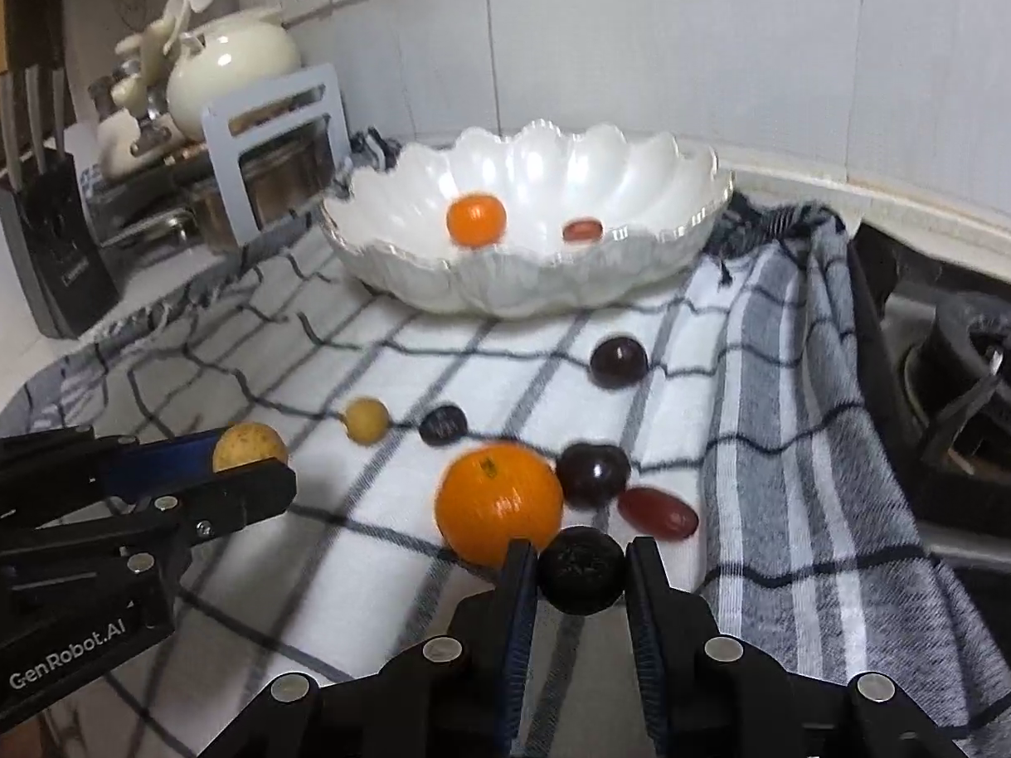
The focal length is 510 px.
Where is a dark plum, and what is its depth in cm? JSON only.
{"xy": [592, 473], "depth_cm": 19.0}
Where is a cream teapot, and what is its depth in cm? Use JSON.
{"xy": [230, 69], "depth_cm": 32.3}
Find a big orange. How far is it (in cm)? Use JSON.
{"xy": [499, 504], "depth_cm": 16.6}
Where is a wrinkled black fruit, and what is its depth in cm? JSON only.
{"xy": [580, 570], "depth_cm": 11.5}
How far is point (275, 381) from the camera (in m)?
0.27
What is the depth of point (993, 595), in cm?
14.7
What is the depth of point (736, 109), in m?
0.38
